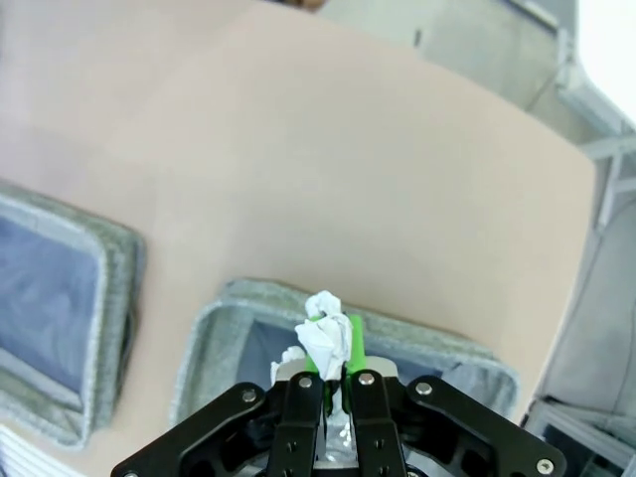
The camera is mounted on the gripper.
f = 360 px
Figure out the depth difference between the surface at 267,304 and the closer crumpled paper ball at pixel 320,336
Round it. Tell me briefly.
About 5 in further away.
What is the distance between the camera and the surface at 294,27? Round it. Tell me briefly.
Depth: 13 in.
Compute the depth of the surface at 313,97 in camera coordinates. Round it. Tell me briefly.
Approximately 13 in.
Is the camera closer to the surface at 56,265 than to the surface at 535,68?
yep
